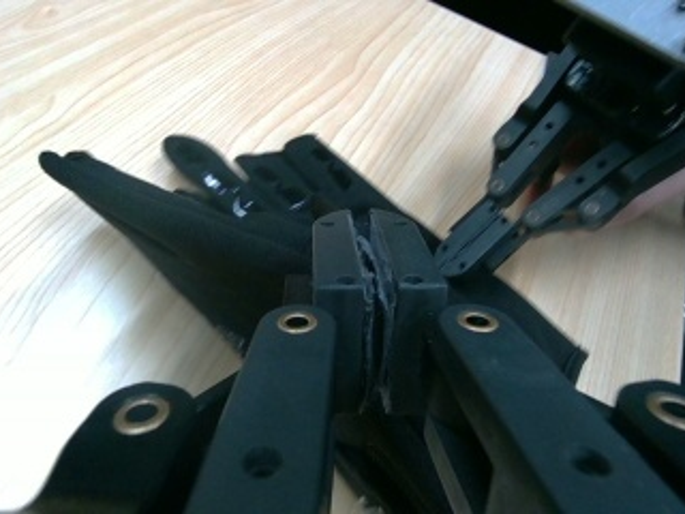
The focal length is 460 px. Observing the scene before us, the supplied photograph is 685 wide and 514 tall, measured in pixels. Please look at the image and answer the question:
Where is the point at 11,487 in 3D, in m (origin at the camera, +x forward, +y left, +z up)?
(0.146, 0.108, -0.075)

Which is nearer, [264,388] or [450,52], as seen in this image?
[264,388]

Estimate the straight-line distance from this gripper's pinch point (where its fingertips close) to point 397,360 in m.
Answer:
0.029

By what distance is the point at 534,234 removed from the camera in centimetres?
20.8

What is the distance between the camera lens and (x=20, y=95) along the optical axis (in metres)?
0.247

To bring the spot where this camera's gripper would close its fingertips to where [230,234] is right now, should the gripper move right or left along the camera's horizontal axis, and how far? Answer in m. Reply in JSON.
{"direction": "left", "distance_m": 0.046}

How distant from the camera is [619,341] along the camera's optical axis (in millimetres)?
238

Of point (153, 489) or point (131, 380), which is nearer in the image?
point (153, 489)

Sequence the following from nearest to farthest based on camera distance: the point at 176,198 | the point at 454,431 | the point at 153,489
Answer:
1. the point at 153,489
2. the point at 454,431
3. the point at 176,198

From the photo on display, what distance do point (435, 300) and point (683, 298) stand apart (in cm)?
25.4

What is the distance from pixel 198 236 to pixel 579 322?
0.192m

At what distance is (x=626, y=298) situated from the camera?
25.7cm

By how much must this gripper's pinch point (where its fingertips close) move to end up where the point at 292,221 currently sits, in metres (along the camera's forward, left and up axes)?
(0.108, 0.031, 0.023)

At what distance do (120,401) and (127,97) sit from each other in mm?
252

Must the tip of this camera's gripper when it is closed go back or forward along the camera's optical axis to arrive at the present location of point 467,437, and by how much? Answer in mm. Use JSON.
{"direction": "back", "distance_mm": 41}

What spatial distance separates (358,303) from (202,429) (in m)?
0.035

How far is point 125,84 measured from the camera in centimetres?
27.1

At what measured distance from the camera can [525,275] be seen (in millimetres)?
251

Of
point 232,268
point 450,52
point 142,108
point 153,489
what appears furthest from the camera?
point 450,52

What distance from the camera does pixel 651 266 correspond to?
278mm

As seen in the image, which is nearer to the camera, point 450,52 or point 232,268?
point 232,268

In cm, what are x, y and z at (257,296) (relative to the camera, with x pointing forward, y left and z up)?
(16.1, 3.0, -1.4)

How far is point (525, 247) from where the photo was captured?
0.863ft

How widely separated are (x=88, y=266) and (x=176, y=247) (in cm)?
5.8

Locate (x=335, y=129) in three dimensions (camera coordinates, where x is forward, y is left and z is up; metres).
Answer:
(0.288, 0.005, 0.079)

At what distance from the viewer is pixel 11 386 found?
0.533 ft

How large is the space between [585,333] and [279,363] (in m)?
0.215
